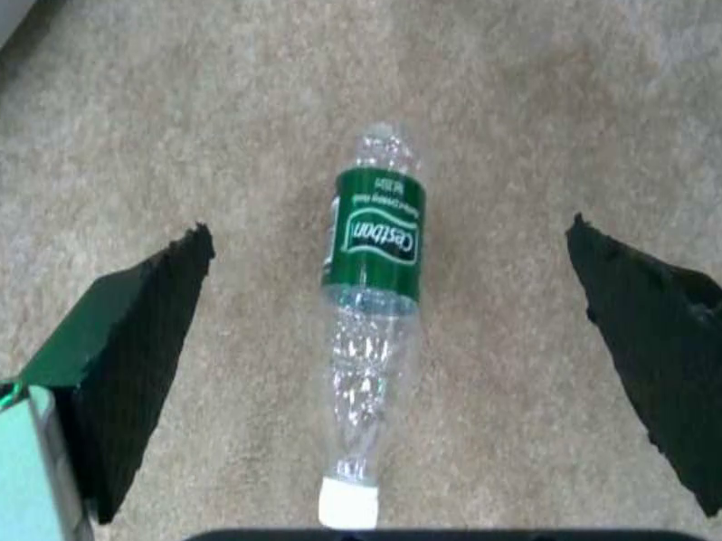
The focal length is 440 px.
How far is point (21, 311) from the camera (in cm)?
29.4
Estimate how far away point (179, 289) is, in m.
0.106
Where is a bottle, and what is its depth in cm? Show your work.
Position in the image: (372, 263)
Edges: (325, 325), (420, 328)
Apparent span = sqrt((420 - 325)^2 + (328 - 325)^2) = 95 px
Actual span: about 5.6 cm
Depth = focal length * actual span / apparent span = 440 * 5.6 / 95 = 25.9 cm
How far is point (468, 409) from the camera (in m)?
0.290
